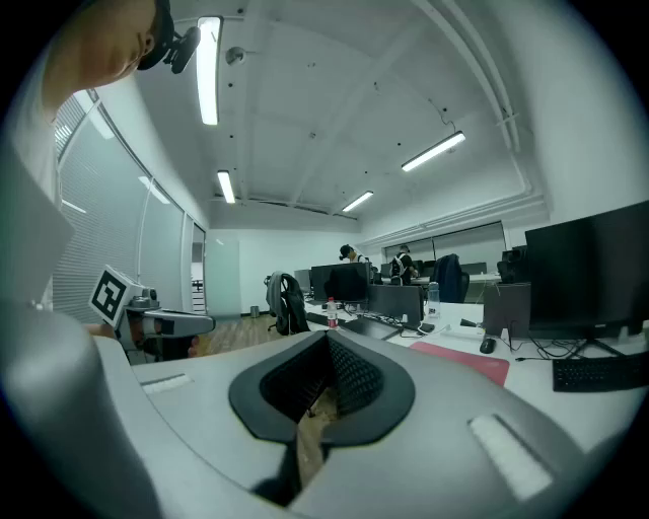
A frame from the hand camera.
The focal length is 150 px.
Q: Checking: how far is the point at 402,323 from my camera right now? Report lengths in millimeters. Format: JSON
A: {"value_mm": 890}
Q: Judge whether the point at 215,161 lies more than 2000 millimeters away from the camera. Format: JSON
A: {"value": true}
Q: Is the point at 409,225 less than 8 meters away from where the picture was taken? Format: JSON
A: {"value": true}
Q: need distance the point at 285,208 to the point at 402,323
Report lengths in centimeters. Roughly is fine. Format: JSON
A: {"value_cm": 468}
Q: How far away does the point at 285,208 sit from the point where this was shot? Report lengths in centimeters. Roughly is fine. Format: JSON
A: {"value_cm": 472}
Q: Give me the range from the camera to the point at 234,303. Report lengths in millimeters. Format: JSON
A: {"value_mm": 3545}
